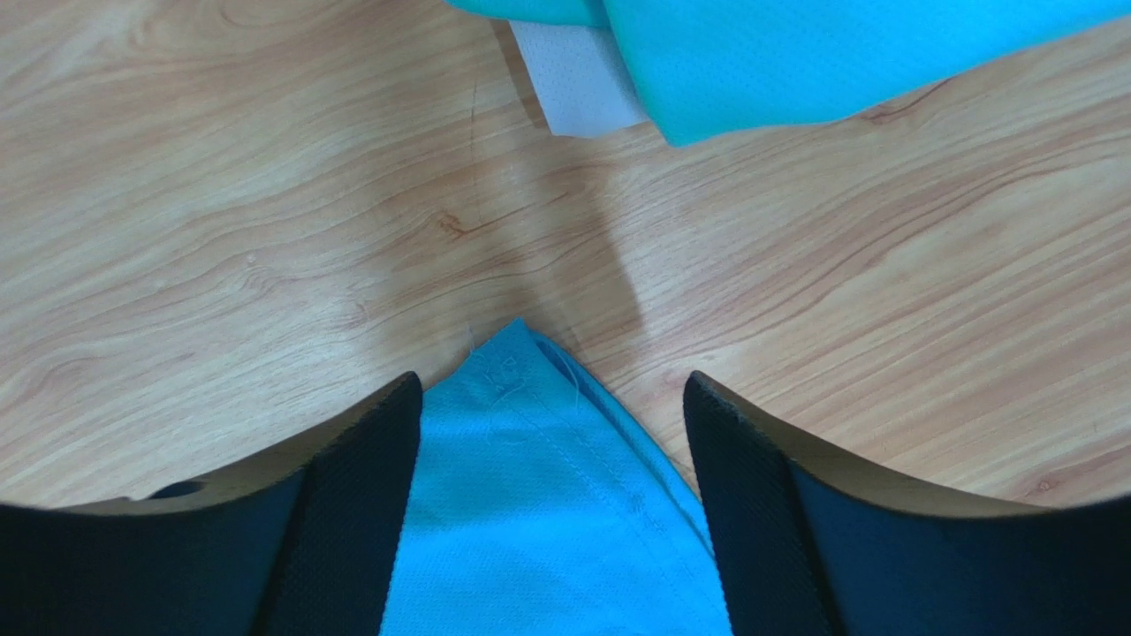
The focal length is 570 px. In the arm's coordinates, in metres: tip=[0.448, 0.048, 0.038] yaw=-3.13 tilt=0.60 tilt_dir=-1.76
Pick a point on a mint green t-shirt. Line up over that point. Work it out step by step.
Mint green t-shirt: pixel (823, 53)
Spot straight below the gripper: (546, 352)
Gap right in the picture ≈ 0.048 m
Gap up in the picture ≈ 0.075 m
Picture right, in the arm's axes = (cos(yaw), sin(yaw)) = (cos(-3.13), sin(-3.13)) = (-1.000, -0.012)
Picture up, in the arm's axes = (-sin(yaw), cos(yaw)) = (0.012, -1.000)
Move = gap right × picture right + gap up × picture up = 0.048 × (-1.000, -0.012) + 0.075 × (0.012, -1.000) = (-0.047, -0.076) m
New position = tip + move = (0.448, 0.048) + (-0.047, -0.076) = (0.401, -0.028) m
Distance to move = √((-0.047)² + (-0.076)²) = 0.089 m
Lined up before moving (within 0.02 m)? 0.089 ≥ 0.02, so no
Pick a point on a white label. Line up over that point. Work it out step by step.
White label: pixel (584, 93)
Spot straight below the gripper: (546, 352)
Gap right in the picture ≈ 0.007 m
Gap up in the picture ≈ 0.071 m
Picture right, in the arm's axes = (cos(yaw), sin(yaw)) = (cos(-3.13), sin(-3.13)) = (-1.000, -0.012)
Picture up, in the arm's axes = (-sin(yaw), cos(yaw)) = (0.012, -1.000)
Move = gap right × picture right + gap up × picture up = 0.007 × (-1.000, -0.012) + 0.071 × (0.012, -1.000) = (-0.006, -0.071) m
New position = tip + move = (0.448, 0.048) + (-0.006, -0.071) = (0.442, -0.023) m
Distance to move = √((-0.006)² + (-0.071)²) = 0.071 m
Lined up before moving (within 0.02 m)? 0.071 ≥ 0.02, so no
